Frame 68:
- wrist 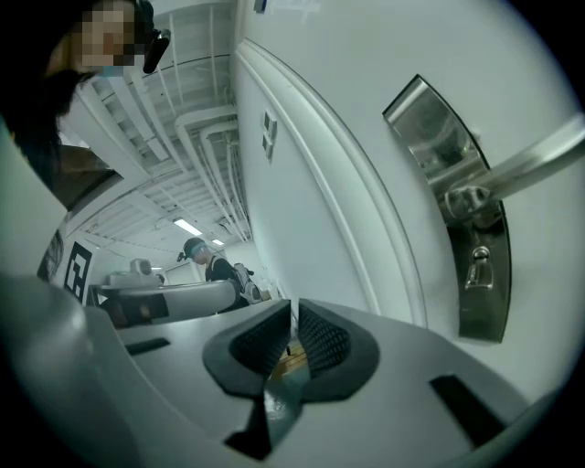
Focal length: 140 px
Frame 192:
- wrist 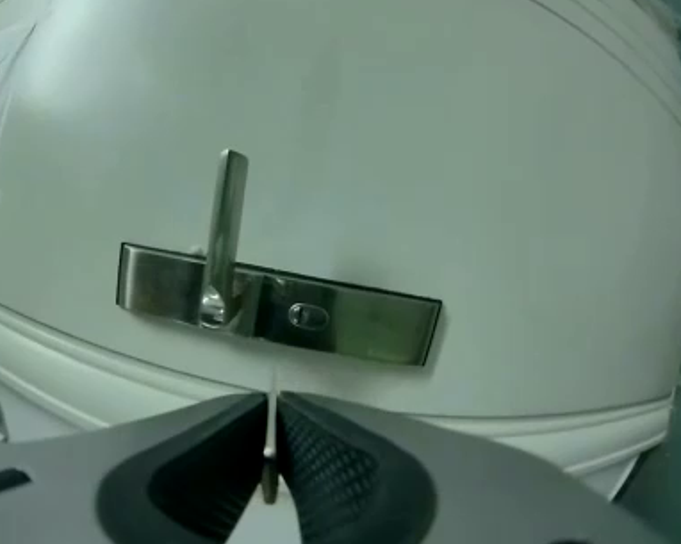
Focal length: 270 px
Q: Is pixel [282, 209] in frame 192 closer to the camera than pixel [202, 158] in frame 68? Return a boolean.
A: True
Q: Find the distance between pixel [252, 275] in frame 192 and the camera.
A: Roughly 229 millimeters
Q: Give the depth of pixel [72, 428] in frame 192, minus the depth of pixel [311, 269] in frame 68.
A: -354 millimeters
